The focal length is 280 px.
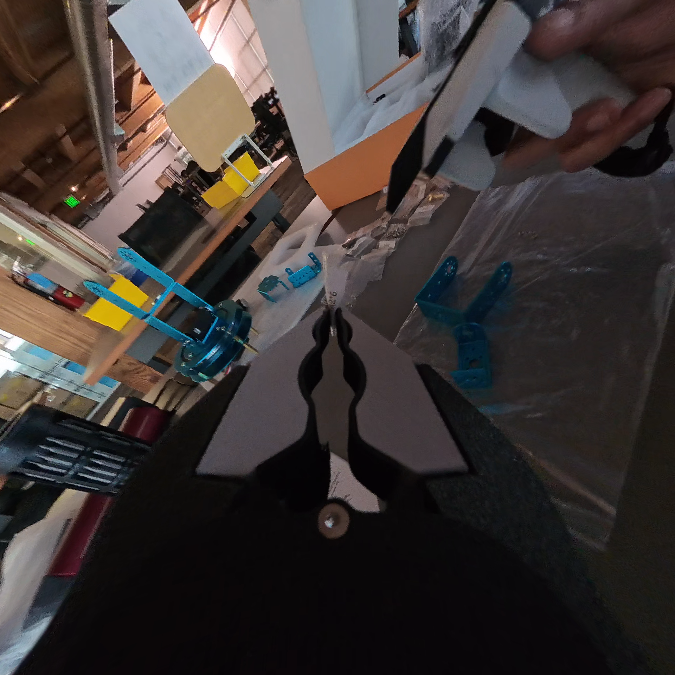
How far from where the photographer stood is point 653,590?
4.78 inches

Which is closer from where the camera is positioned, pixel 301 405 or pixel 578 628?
pixel 578 628

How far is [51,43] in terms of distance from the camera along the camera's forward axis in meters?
3.788

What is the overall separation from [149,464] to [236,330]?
31.3 centimetres

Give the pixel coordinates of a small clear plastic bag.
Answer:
(338,288)

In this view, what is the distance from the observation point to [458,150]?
0.565 feet

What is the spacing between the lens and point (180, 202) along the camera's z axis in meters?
1.768

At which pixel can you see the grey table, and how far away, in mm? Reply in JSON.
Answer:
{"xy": [385, 287], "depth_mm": 343}

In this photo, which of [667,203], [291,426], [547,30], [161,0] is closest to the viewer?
[291,426]

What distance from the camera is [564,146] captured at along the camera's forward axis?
17.1 cm

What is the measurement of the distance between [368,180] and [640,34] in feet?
1.323

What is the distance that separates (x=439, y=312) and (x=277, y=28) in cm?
42.9

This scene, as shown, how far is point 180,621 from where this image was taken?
0.133ft

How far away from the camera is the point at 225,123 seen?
1130 mm

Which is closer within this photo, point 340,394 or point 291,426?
point 291,426

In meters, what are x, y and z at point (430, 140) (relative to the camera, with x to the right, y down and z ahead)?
(0.040, -0.085, 0.122)

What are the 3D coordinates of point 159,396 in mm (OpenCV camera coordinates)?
(-342, 113, 543)

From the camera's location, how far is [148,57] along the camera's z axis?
0.903m

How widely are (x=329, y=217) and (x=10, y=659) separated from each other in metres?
0.716
